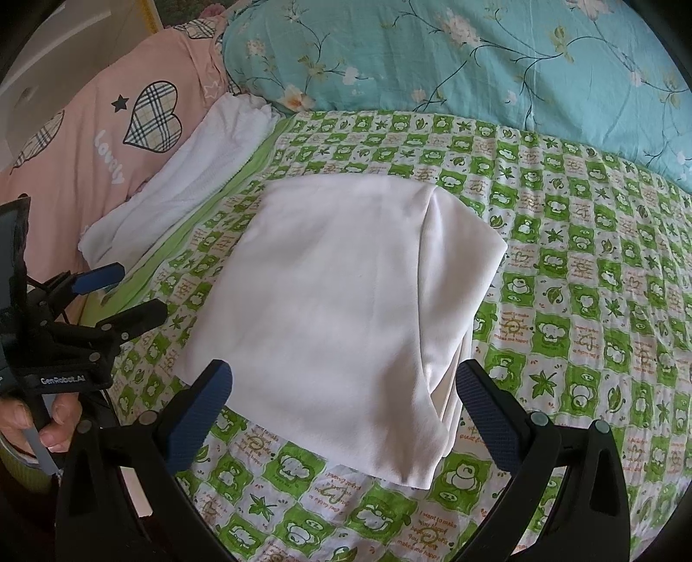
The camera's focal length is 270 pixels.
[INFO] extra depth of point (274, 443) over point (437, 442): 5.5 centimetres
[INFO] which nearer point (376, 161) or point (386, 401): point (386, 401)
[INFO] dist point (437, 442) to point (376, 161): 39.4 centimetres
